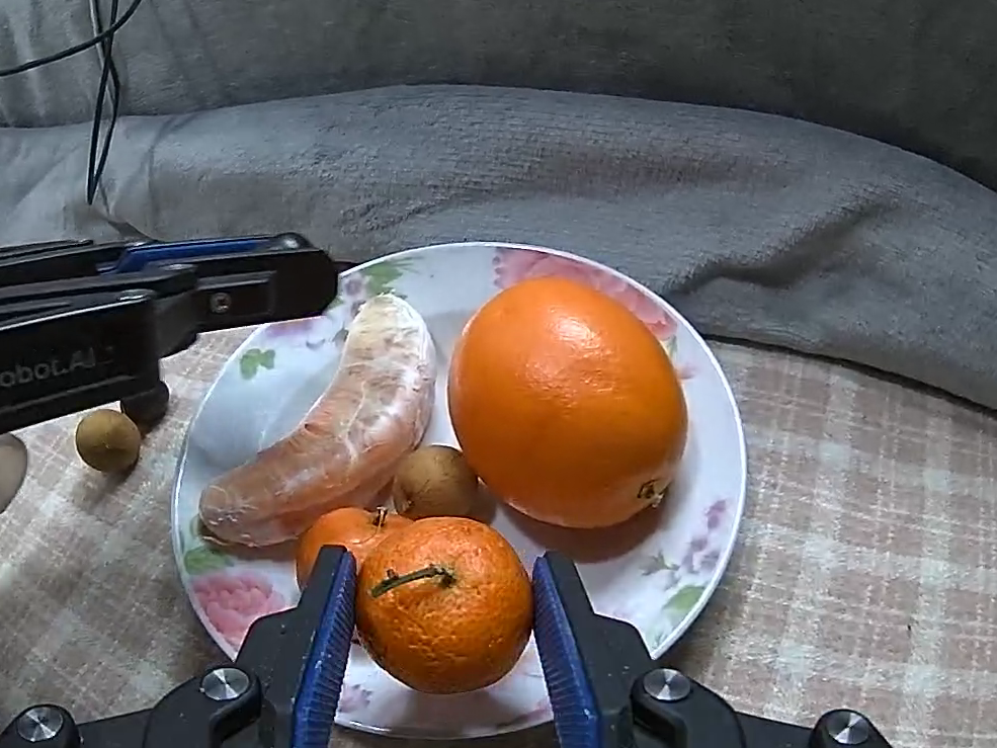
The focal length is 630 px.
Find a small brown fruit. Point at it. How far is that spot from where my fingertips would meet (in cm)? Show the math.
Where the fingertips would meet: at (442, 580), depth ≈ 12.9 cm
Small brown fruit: at (434, 484), depth ≈ 18.2 cm
Forward = object depth − fingertip depth = 18.2 − 12.9 = 5.3 cm
Right of the fingertips ≈ -0.2 cm
Down from the fingertips ≈ -1.4 cm
Distance = √(forward² + right² + down²) = √(5.3² + (-0.2)² + (-1.4)²) = 5.5 cm
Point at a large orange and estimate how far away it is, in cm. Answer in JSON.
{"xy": [564, 393], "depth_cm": 15.3}
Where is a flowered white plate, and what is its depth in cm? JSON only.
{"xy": [654, 571], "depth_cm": 15.9}
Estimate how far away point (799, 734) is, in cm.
6.8
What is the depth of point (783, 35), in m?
0.177
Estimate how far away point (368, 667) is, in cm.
15.5
